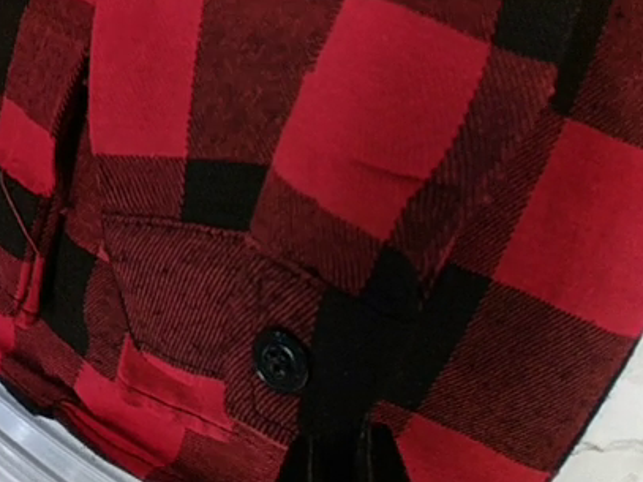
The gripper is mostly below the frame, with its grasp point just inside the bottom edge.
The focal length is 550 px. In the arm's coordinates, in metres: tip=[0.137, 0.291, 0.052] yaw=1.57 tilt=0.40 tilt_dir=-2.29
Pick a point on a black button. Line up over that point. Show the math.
Black button: pixel (278, 354)
Spot straight below the gripper: (323, 459)
Offset right in the picture: about -0.011 m
Offset up in the picture: about 0.018 m
Picture right, in the arm's axes = (cos(yaw), sin(yaw)) = (cos(1.57), sin(1.57)) = (0.001, 1.000)
Picture up, in the arm's axes = (-sin(yaw), cos(yaw)) = (-1.000, 0.001)
Move = offset right * picture right + offset up * picture up = -0.011 * (0.001, 1.000) + 0.018 * (-1.000, 0.001) = (-0.018, -0.011) m
New position = tip + move = (0.137, 0.291) + (-0.018, -0.011) = (0.119, 0.280) m
Length of the move = sqrt((-0.018)^2 + (-0.011)^2) = 0.021 m
Lined up before moving (within 0.02 m)? 0.021 >= 0.02, so no
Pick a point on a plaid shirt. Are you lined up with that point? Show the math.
Plaid shirt: pixel (373, 84)
Spot straight below the gripper: (323, 459)
Offset right in the picture: about 0.006 m
Offset up in the picture: about 0.068 m
Picture right, in the arm's axes = (cos(yaw), sin(yaw)) = (cos(1.57), sin(1.57)) = (0.001, 1.000)
Picture up, in the arm's axes = (-sin(yaw), cos(yaw)) = (-1.000, 0.001)
Move = offset right * picture right + offset up * picture up = 0.006 * (0.001, 1.000) + 0.068 * (-1.000, 0.001) = (-0.068, 0.006) m
New position = tip + move = (0.137, 0.291) + (-0.068, 0.006) = (0.069, 0.297) m
Length of the move = sqrt((-0.068)^2 + 0.006^2) = 0.068 m
Lined up (within 0.02 m)? 0.068 >= 0.02, so no
